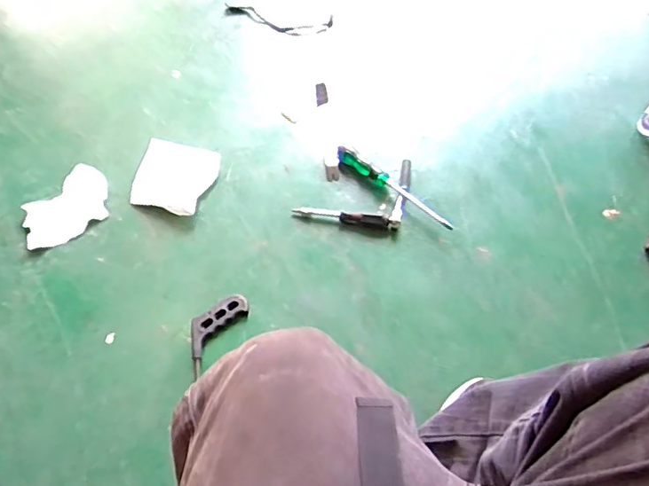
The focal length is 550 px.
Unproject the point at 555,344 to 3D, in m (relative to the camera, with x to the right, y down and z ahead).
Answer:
(0.362, 0.159, 0.855)

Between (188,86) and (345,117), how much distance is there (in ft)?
1.093

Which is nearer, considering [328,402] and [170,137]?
[328,402]

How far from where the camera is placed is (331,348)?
52.0 cm

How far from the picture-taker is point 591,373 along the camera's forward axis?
0.441 m

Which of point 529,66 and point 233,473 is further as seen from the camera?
point 529,66

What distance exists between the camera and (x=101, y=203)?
998 millimetres

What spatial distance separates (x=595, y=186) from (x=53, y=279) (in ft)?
3.215

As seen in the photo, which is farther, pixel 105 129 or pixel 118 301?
pixel 105 129

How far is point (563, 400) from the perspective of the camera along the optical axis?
0.448m

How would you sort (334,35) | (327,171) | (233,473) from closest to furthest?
(233,473) < (327,171) < (334,35)

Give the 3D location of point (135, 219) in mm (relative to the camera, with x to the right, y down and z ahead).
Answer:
(-340, -42, 991)

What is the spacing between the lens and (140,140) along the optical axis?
3.475ft

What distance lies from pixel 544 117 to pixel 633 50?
11.39 inches

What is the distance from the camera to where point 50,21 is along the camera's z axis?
120.5 centimetres

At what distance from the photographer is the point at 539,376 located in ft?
1.874

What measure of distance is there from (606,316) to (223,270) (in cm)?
63.5

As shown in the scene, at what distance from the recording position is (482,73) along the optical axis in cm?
118.6

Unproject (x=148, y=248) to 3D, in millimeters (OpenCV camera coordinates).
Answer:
(-309, 10, 969)

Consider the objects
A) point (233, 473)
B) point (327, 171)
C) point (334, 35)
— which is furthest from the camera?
point (334, 35)

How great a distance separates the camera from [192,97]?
1.119 m

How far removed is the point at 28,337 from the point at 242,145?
0.502 meters

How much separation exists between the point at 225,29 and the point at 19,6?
1.544 ft
